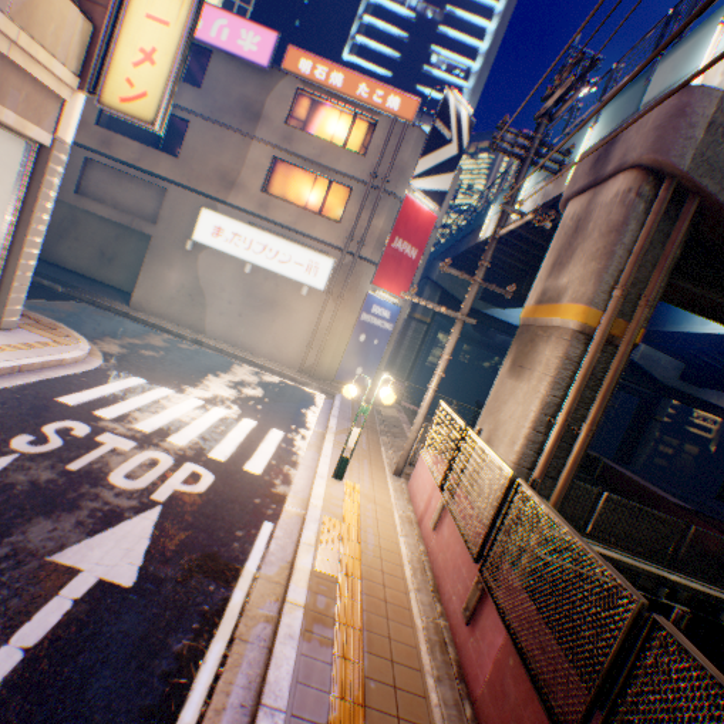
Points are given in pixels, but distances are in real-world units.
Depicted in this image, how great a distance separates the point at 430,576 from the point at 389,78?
50.3m

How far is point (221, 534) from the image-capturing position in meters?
6.27

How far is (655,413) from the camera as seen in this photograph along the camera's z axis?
2024 inches

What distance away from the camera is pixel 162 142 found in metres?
19.8

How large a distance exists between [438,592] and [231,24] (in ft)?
73.0

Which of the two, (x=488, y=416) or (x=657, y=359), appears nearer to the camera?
(x=488, y=416)

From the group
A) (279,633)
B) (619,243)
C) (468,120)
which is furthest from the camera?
(468,120)

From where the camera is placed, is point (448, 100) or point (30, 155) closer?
point (30, 155)

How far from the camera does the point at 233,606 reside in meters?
5.01

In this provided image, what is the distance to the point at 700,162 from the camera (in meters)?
8.25

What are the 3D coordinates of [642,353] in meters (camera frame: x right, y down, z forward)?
(21.37, -0.63, 35.02)

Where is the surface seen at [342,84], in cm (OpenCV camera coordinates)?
(-85, -1167, 1937)

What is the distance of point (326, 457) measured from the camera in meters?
10.5

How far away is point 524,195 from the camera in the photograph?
753 inches

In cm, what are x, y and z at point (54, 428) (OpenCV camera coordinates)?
(-502, 109, 735)

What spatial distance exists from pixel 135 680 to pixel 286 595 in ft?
5.90

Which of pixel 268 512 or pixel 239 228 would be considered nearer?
pixel 268 512

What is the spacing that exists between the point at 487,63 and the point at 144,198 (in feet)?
134

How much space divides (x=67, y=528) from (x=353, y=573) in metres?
3.56

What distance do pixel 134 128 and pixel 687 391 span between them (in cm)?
4034

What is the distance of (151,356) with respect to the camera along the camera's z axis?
14157 mm

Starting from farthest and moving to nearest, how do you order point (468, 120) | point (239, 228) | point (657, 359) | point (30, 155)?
point (657, 359)
point (468, 120)
point (239, 228)
point (30, 155)

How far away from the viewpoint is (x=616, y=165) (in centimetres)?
952
